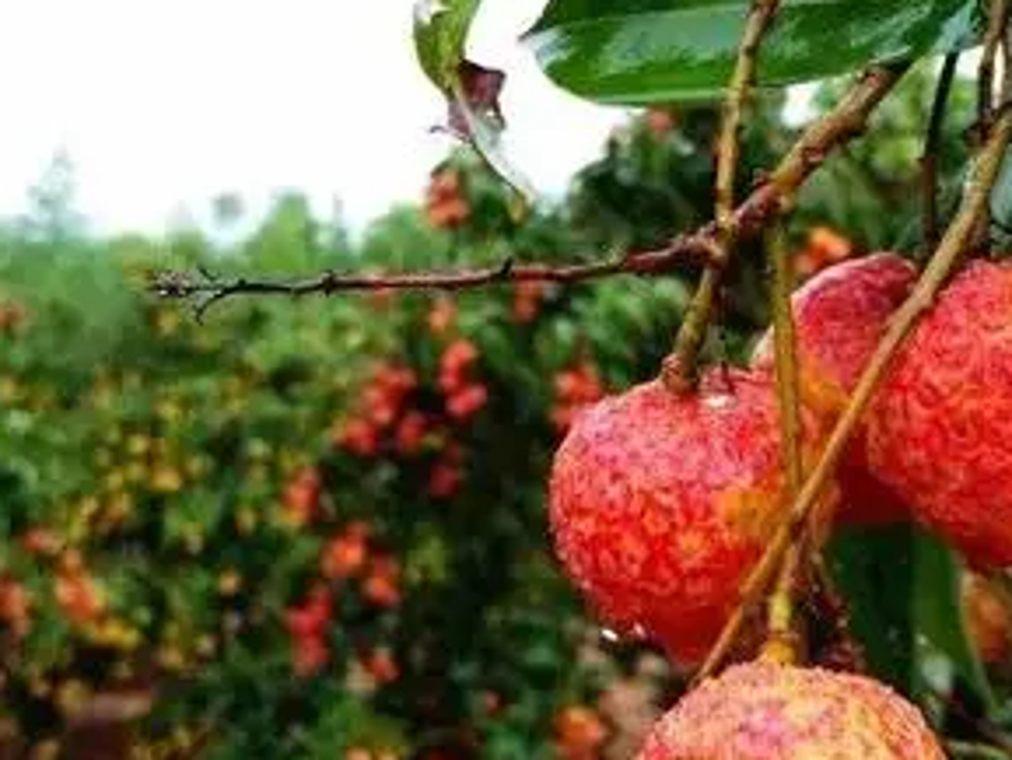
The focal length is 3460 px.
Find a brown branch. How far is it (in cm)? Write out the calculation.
Location: (576, 271)
Endpoints: (162, 299), (898, 82)
Apparent size = sqrt((898 - 162)^2 + (299 - 82)^2) = 767 px
True size: about 7.6 cm
Depth = focal length * true size / apparent size = 3460 * 7.6 / 767 = 34.3 cm
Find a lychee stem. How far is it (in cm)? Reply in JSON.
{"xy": [870, 380], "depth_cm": 33.8}
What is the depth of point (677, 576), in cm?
35.6
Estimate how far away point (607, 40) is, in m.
0.404
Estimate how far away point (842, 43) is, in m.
0.387
